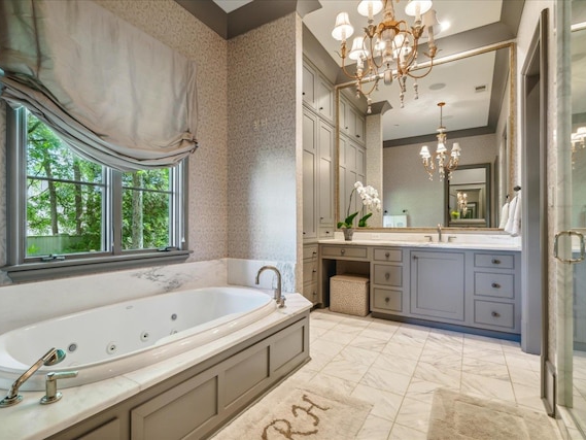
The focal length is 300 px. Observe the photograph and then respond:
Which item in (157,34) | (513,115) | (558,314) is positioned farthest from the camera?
(513,115)

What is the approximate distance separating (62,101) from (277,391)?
6.93ft

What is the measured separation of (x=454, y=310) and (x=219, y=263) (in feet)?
7.40

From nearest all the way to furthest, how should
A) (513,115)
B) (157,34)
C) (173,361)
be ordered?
(173,361), (157,34), (513,115)

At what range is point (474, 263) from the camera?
2.78 meters

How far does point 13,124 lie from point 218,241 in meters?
1.74

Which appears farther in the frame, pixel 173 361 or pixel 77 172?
pixel 77 172

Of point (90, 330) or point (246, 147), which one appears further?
point (246, 147)

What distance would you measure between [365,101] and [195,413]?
12.7ft

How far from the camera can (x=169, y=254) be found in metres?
2.44

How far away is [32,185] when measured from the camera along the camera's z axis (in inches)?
68.6

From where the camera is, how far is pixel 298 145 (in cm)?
278

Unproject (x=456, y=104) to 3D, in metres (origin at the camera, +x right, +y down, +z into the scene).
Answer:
(1.75, -1.23, 3.30)

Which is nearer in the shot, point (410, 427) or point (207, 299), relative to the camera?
point (410, 427)

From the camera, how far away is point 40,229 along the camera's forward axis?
1.77 meters

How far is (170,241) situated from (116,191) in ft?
2.06

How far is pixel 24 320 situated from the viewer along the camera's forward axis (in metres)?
1.63

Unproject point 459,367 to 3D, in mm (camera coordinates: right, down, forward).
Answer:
(1191, 1054, 2211)

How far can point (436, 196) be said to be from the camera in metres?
3.36

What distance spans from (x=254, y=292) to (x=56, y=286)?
4.24ft

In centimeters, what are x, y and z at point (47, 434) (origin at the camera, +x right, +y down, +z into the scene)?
(-70, 61, 85)

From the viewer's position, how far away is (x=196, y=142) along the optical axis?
2568mm

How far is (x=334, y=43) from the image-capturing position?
338 cm
